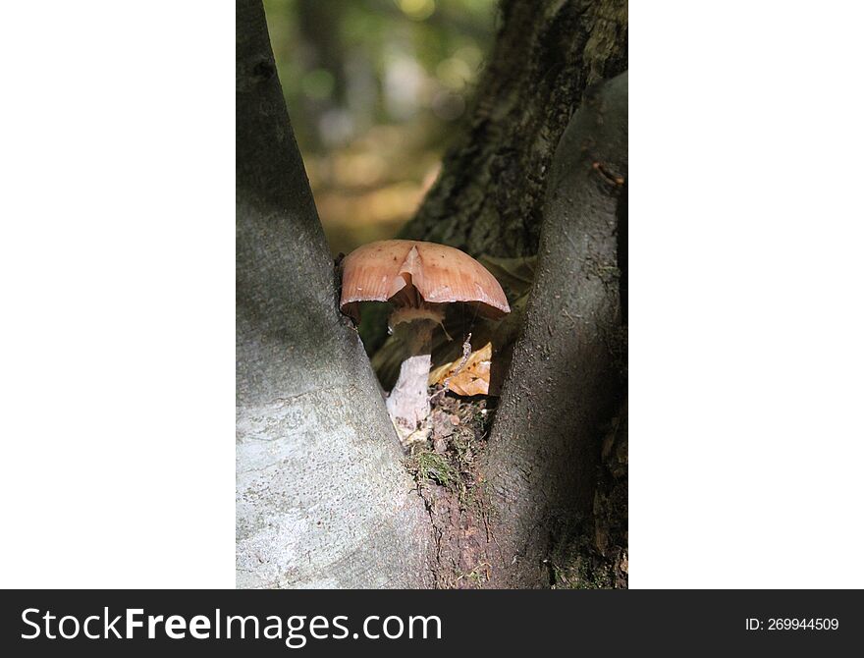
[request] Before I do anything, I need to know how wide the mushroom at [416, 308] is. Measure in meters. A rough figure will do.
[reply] 0.07 meters
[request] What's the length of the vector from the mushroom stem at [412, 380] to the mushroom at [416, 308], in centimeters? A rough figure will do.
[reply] 4 centimeters
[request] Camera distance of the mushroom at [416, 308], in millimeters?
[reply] 359 millimeters
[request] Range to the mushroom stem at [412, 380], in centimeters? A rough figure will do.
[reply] 38 centimeters
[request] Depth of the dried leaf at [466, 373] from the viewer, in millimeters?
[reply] 377 millimeters
